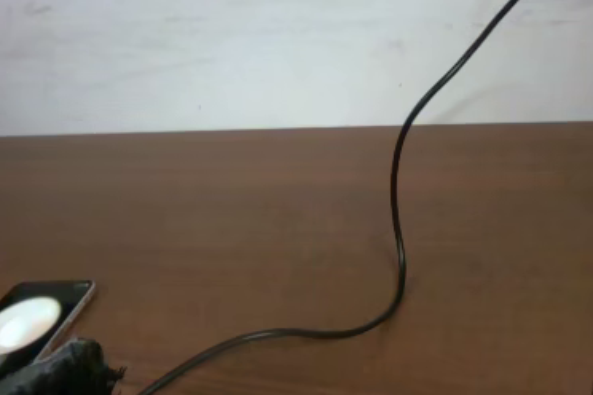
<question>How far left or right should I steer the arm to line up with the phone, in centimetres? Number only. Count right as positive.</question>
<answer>-24.9</answer>
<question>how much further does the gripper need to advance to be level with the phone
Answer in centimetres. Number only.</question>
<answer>21.0</answer>
